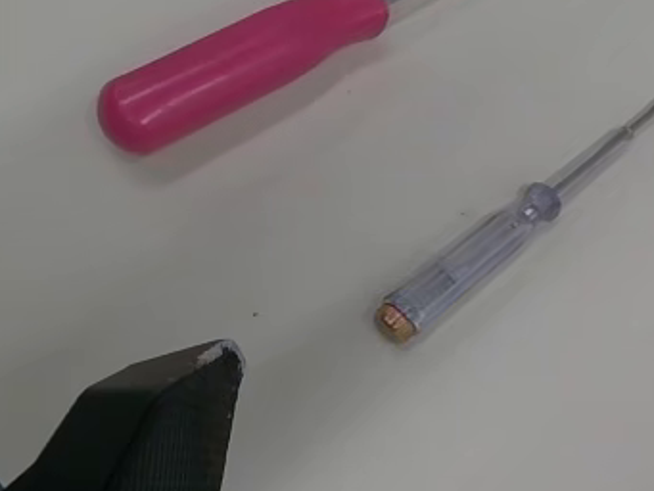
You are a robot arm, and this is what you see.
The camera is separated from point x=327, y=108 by 0.242 meters.
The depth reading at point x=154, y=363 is 0.093 meters.
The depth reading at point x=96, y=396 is 0.078 meters.
